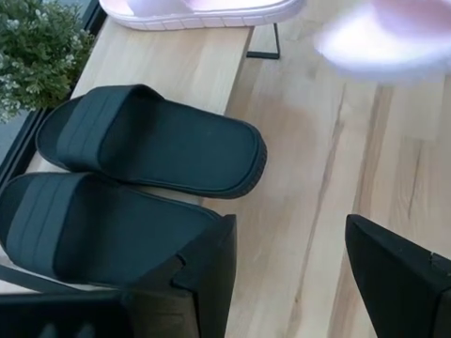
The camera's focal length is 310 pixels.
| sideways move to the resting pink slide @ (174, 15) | 11cm to the left |
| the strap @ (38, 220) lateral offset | 19cm to the left |
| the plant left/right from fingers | 30cm to the left |
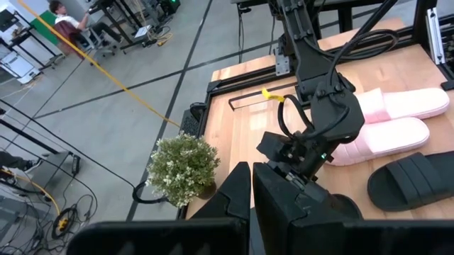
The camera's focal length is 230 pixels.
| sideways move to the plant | 12cm to the left |
